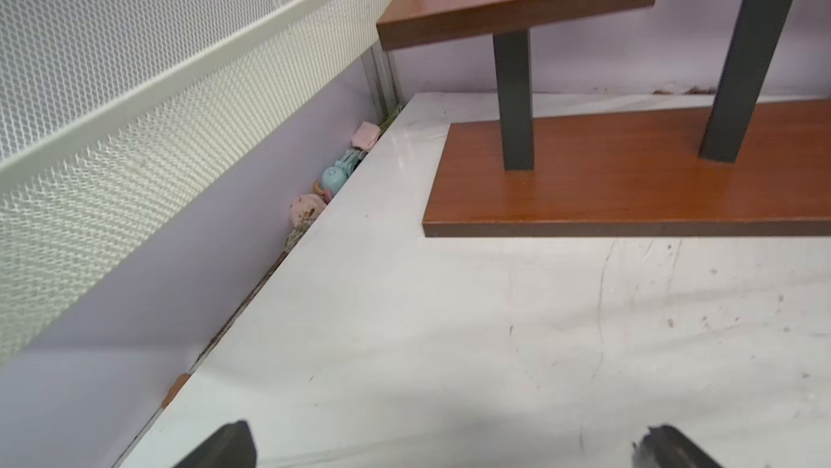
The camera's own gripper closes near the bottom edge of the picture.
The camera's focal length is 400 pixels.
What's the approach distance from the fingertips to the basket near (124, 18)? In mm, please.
Approx. 196 mm.

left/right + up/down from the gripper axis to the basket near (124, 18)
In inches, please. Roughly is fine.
Move 7 in left and 3 in up.

